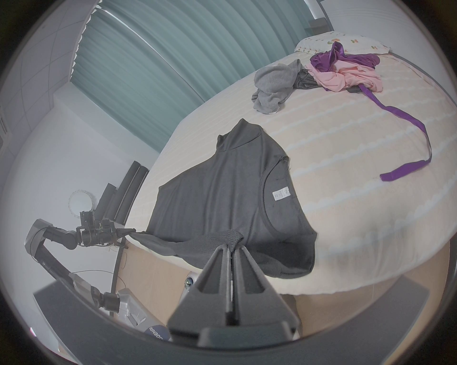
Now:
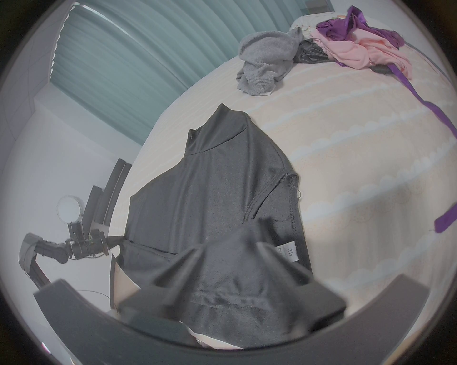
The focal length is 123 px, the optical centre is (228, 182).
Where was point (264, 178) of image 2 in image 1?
[271, 160]
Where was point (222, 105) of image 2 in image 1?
[242, 119]
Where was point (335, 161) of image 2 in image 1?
[308, 149]
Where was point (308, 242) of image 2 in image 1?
[294, 186]
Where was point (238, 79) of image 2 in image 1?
[253, 100]
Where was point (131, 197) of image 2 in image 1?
[160, 187]
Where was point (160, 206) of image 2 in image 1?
[195, 187]
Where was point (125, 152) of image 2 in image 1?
[140, 156]
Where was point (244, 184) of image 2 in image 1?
[259, 164]
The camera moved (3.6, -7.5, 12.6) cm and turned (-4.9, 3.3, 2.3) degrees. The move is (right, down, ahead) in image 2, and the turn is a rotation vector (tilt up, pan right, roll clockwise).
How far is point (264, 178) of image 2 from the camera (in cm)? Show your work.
Match in image 1: (271, 160)
Lens distortion: small
With the camera's turn undone = (271, 160) rotated by (4.9, -3.3, -2.3) degrees = (263, 148)
Disparity in y = 148 - 178 = -30 px
Pixels from centre = 148 - 182 = -34 px
Depth = (focal length × move down - pixels from centre × move ahead) / disparity = (123 × (-7.5) - (-34) × 12.6) / (-30) = (-922.5 - (-428.4)) / (-30) = -494.1 / (-30) = 16.5 cm
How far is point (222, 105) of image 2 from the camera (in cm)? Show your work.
Match in image 1: (242, 119)
Lens distortion: too large to triangulate
Estimated depth ≈ 28.6 cm
